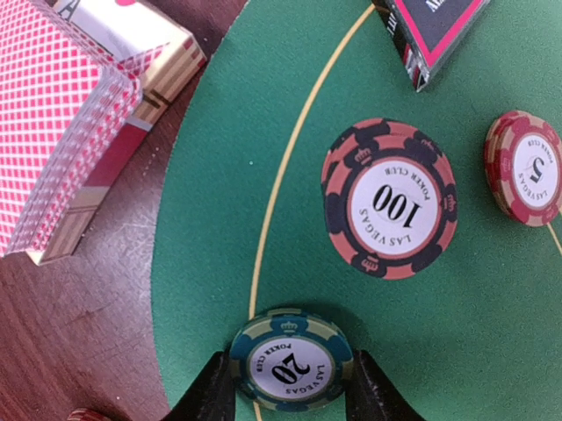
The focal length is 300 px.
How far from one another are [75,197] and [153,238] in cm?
3.0

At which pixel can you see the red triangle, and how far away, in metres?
(430,31), 0.077 metres

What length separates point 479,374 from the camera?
0.307 feet

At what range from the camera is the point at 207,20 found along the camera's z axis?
3.55 inches

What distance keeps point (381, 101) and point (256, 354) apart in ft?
0.290

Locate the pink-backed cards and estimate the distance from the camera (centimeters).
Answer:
(61, 123), 5.6 centimeters

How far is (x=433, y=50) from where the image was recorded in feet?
0.253

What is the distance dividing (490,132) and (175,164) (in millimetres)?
109

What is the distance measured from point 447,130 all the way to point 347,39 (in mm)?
46

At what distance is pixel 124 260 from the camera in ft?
0.311

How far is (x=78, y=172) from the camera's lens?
6.9cm

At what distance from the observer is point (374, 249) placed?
0.077 m

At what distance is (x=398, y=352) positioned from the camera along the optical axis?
93 mm

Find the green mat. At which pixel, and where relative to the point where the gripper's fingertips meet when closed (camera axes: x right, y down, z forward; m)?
(219, 219), offset (-0.022, -0.051, -0.001)

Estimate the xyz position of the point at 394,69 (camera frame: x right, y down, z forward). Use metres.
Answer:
(0.037, -0.046, 0.088)

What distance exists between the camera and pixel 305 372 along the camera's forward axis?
0.082 meters

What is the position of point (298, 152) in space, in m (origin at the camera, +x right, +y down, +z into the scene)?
(0.004, -0.017, 0.090)
